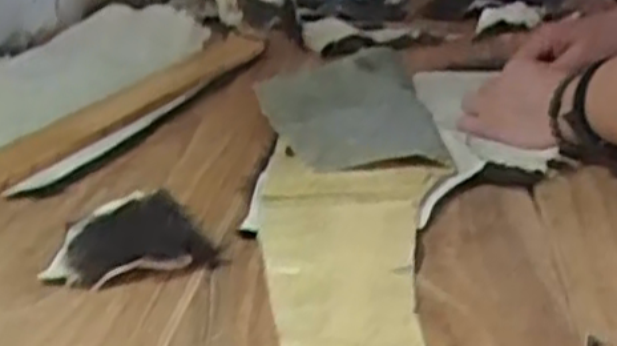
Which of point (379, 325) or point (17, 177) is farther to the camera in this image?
point (17, 177)

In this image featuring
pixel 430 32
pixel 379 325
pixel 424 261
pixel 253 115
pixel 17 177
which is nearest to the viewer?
pixel 379 325

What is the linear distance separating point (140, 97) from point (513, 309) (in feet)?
1.711

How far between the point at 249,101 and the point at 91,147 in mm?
163

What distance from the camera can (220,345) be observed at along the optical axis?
0.517 metres

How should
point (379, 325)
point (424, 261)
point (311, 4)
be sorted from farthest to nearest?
point (311, 4) > point (424, 261) > point (379, 325)

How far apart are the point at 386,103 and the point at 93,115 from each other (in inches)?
10.84

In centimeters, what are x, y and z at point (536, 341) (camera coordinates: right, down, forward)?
(12.3, 9.1, 49.8)

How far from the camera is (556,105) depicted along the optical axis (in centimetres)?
68.8

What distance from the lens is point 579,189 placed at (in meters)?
0.696

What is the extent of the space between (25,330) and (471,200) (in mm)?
317

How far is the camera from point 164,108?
87.9cm

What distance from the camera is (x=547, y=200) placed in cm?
67.8

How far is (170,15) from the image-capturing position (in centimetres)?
102.0

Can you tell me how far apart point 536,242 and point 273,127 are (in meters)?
0.303

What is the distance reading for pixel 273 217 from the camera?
64.8 centimetres

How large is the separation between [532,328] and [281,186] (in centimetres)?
25.5

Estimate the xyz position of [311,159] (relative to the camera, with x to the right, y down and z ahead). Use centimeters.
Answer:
(0.3, -1.1, 75.2)

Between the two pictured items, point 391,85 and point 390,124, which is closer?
point 390,124

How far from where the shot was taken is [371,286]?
0.566 meters

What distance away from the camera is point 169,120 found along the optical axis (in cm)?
87.2

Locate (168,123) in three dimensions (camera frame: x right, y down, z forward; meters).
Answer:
(-0.129, -0.046, 0.867)

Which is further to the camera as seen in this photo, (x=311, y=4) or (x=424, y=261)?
(x=311, y=4)
